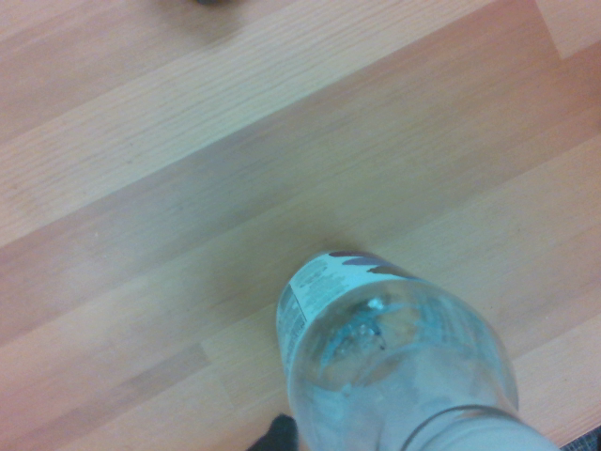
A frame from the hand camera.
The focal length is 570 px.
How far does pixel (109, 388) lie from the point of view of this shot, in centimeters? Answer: Somewhere near 28.3 cm.
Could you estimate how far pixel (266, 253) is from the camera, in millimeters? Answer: Pixel (266, 253) sits about 289 mm away.
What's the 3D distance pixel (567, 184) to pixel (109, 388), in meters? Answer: Approximately 0.257 m.
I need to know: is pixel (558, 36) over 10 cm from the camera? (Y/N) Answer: Y
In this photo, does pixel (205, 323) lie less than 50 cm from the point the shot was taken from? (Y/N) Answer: Y
